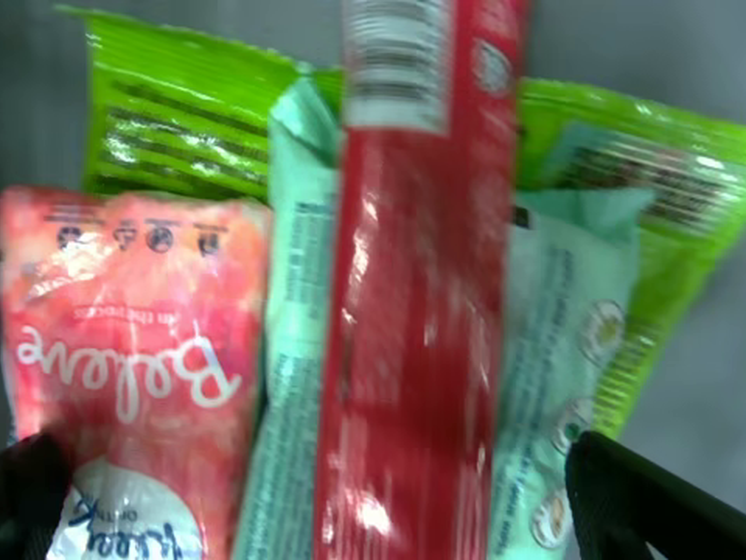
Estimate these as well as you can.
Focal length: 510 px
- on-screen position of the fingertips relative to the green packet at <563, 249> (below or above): Below.
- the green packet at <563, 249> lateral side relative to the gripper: Right.
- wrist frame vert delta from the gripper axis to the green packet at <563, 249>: Up 4 cm.
